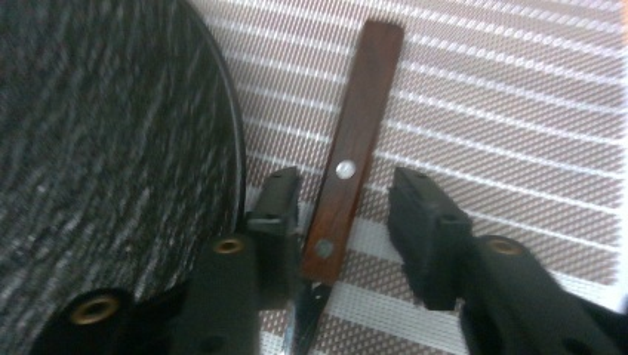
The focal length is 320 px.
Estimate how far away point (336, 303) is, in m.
0.107
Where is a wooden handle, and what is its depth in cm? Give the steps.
Location: (354, 151)
Edge pixels: (318, 279), (385, 22)
Size in the image = sqrt((385 - 318)^2 + (279 - 22)^2) = 266 px
Real size ≈ 9.6 cm
Depth = focal length * real size / size in the image = 320 * 9.6 / 266 = 11.5 cm
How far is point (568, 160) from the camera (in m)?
0.114
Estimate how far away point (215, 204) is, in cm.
9.6
